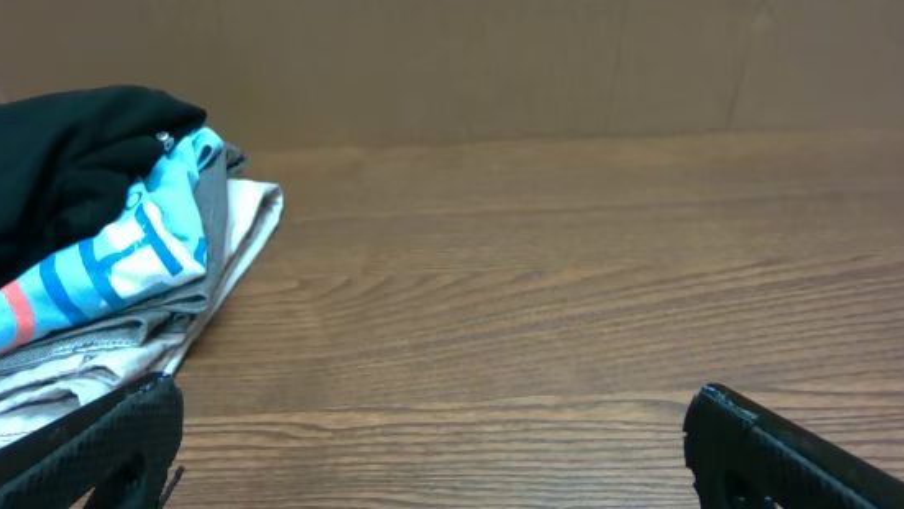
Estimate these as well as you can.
Horizontally, the black garment at x=27, y=165 is offset from the gripper to the left.
Looking down the gripper's axis, the fingertips are behind the black garment at x=27, y=165 by 7.8 inches.
